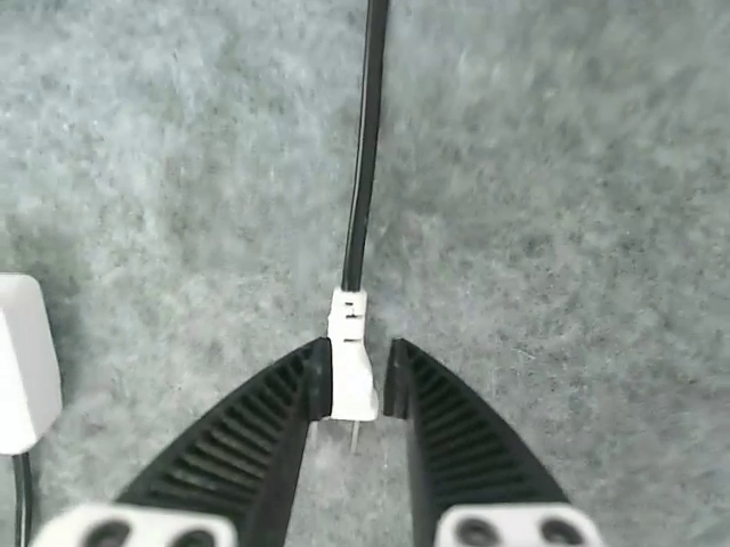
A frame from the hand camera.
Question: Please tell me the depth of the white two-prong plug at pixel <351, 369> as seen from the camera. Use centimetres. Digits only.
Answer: 15.6

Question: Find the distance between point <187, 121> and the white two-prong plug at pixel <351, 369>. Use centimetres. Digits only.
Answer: 8.6

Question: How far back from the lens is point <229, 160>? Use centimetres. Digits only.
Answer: 14.9

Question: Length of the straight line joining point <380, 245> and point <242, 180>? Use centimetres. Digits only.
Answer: 4.5

